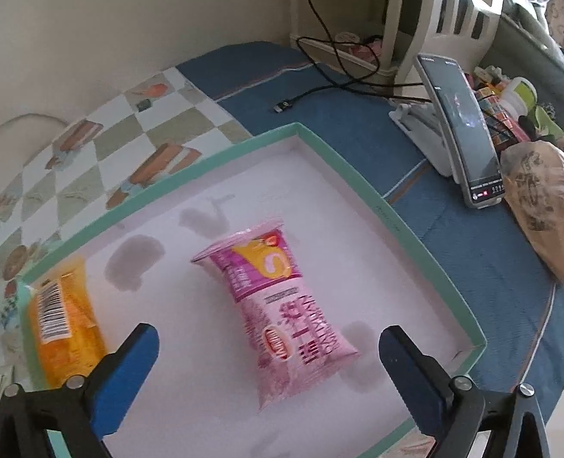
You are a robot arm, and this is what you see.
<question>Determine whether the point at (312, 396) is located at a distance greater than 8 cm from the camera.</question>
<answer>Yes.</answer>
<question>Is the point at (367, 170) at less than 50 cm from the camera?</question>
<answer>Yes.</answer>
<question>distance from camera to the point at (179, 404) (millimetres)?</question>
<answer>134 mm.</answer>
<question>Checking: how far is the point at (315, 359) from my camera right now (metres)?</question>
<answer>0.125 m.</answer>
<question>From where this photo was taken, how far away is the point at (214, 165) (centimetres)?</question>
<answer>20.8 cm.</answer>
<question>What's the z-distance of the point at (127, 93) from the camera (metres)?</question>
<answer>0.310 m.</answer>
